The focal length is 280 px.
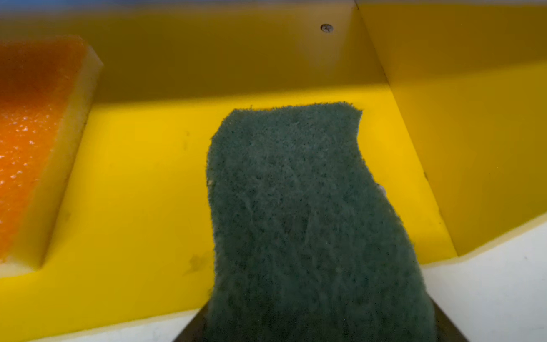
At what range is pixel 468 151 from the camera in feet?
0.340

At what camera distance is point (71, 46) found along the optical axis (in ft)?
0.544

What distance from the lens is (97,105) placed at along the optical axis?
0.562 feet

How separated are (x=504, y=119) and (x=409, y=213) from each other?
6.3 cm

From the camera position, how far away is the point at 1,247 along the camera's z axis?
122 millimetres

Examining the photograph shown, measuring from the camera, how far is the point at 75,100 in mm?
157

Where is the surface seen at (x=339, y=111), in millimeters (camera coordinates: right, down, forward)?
(33, -28, 135)

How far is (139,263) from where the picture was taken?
5.22 inches

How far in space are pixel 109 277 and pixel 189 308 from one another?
0.116ft

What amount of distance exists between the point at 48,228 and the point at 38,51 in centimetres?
8.7

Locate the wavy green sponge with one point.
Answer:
[312,225]

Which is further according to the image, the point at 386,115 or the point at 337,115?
the point at 386,115

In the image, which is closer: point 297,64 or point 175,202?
point 175,202

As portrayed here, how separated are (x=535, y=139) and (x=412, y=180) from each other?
7.0 cm

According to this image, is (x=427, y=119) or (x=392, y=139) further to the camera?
(x=392, y=139)

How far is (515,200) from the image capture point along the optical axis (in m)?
0.085

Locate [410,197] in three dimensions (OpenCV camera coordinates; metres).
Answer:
(0.071, 0.013, 0.137)

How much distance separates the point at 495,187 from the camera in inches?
3.65
